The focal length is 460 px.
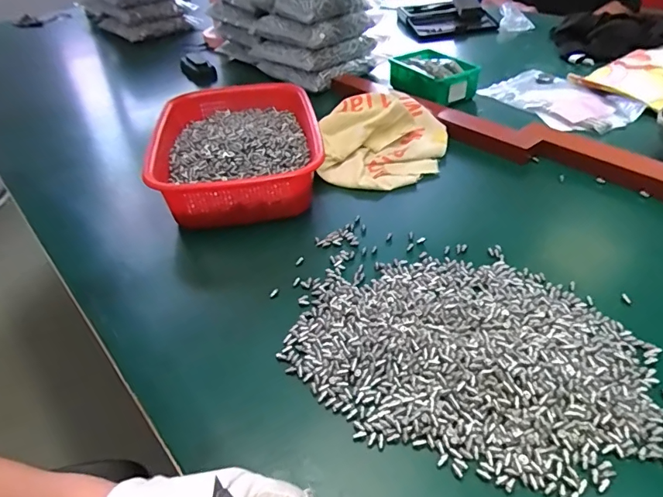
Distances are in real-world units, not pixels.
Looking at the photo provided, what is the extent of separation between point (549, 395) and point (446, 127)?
46.4 centimetres

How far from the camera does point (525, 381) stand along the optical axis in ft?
1.15

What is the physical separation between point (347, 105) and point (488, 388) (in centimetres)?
43.7

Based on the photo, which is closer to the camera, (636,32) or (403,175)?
(403,175)

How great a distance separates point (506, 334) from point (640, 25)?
34.84 inches

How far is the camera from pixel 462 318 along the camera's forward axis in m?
0.41

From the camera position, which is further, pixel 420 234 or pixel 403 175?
pixel 403 175

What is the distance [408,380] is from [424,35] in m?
0.97

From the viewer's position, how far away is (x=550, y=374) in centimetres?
35.3

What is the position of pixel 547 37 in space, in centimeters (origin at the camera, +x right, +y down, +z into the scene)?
(47.6, -46.4, 101.0)

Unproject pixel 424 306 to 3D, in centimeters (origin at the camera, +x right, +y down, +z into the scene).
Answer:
(8.6, 5.4, 42.2)

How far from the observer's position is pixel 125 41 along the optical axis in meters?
1.15

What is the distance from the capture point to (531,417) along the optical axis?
33.3cm

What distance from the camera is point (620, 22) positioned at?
0.95 metres

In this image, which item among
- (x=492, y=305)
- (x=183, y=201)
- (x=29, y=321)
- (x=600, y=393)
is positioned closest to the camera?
(x=600, y=393)

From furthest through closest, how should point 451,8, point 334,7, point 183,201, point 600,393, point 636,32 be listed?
1. point 451,8
2. point 636,32
3. point 334,7
4. point 183,201
5. point 600,393

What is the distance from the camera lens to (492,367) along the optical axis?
0.36m

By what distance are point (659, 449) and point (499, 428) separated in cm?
10.6

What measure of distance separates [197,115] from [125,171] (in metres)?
0.13

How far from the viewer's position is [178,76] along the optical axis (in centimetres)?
125.7

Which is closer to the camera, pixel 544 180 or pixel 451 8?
pixel 544 180

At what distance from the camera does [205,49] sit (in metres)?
1.09

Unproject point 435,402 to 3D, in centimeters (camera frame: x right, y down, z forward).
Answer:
(7.9, 11.7, 34.8)
